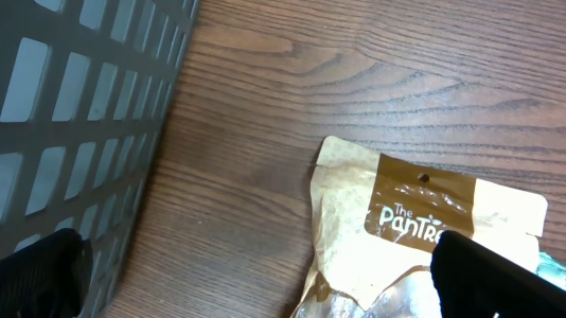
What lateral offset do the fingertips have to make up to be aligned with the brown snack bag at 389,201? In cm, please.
right 10 centimetres
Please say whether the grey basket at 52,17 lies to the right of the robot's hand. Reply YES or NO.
NO
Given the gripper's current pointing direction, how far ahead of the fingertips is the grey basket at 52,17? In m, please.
0.05 metres
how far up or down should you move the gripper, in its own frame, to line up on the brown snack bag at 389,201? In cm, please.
down 8 centimetres
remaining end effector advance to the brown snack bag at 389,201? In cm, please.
12 centimetres
